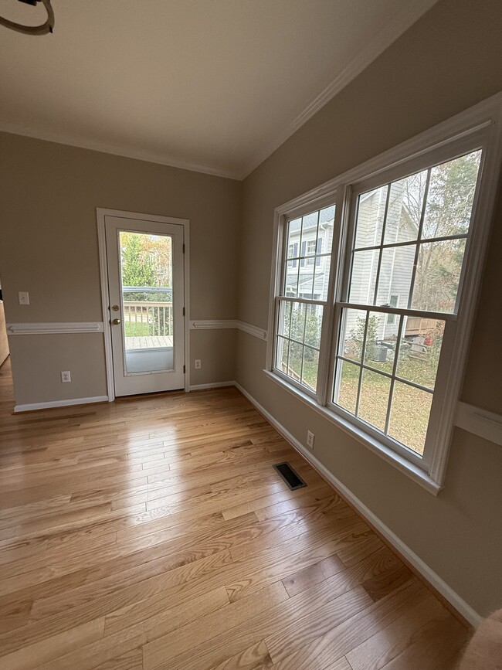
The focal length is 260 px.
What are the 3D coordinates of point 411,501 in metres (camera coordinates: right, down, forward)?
(0.81, 0.84, 1.32)

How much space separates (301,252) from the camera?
2170 millimetres

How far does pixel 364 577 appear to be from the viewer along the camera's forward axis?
1.27 meters

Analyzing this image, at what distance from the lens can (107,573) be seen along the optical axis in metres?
1.25

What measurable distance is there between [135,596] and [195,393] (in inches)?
87.3

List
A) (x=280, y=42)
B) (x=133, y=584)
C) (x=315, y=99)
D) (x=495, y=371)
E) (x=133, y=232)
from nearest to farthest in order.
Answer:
(x=495, y=371) → (x=133, y=584) → (x=280, y=42) → (x=315, y=99) → (x=133, y=232)

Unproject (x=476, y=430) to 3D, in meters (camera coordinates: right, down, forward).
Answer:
(0.91, 0.39, 1.06)

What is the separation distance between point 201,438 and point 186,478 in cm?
50

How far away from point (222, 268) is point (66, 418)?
233cm

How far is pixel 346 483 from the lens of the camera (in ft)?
5.65

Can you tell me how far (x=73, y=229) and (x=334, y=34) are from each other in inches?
102

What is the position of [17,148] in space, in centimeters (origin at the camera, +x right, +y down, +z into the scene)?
(-209, -167, 235)

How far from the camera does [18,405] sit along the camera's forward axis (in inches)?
105

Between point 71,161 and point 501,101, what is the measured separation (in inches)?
125

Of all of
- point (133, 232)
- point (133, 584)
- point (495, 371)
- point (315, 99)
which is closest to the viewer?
point (495, 371)

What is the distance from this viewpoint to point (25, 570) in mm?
1239

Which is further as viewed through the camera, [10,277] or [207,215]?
[207,215]

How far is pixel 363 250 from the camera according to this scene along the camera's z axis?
160 centimetres

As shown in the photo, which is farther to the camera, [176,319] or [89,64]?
[176,319]

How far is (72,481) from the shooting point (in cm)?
179

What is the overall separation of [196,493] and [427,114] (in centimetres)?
242

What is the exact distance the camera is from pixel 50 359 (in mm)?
2723

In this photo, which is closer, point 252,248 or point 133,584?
point 133,584
